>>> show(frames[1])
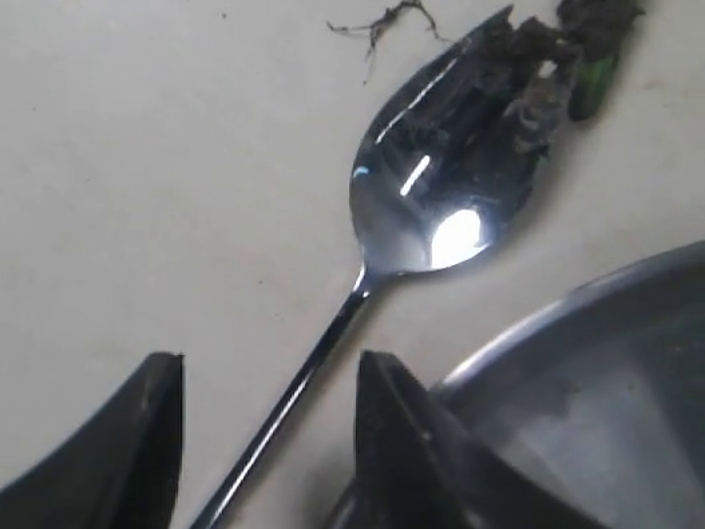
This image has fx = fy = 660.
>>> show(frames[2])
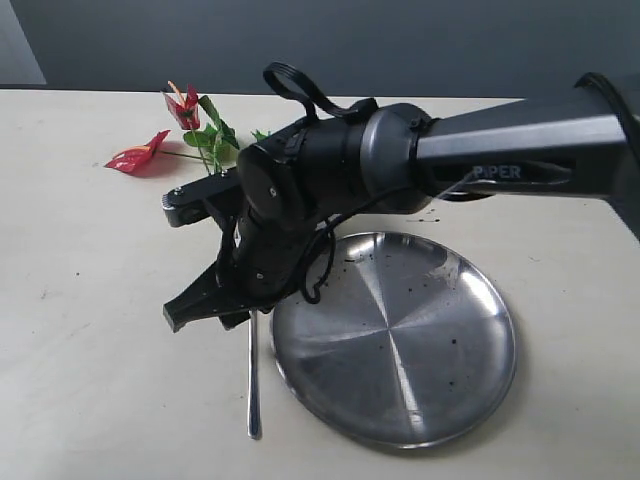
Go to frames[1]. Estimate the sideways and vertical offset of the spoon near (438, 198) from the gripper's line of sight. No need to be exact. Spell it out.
four centimetres right / three centimetres up

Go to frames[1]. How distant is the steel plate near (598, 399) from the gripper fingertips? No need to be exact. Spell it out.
eight centimetres

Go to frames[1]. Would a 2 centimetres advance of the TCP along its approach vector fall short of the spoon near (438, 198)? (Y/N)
Y

